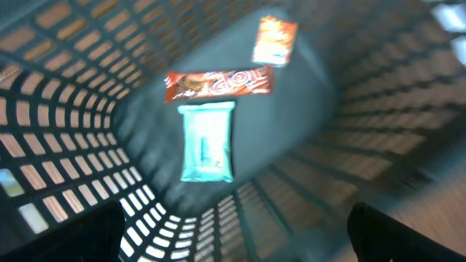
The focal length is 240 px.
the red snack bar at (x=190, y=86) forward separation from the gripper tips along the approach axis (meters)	0.311
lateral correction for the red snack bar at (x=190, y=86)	left
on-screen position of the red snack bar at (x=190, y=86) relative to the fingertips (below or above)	above
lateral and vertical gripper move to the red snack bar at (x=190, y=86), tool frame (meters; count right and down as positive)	[-0.073, 0.032]
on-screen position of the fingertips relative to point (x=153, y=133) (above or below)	below
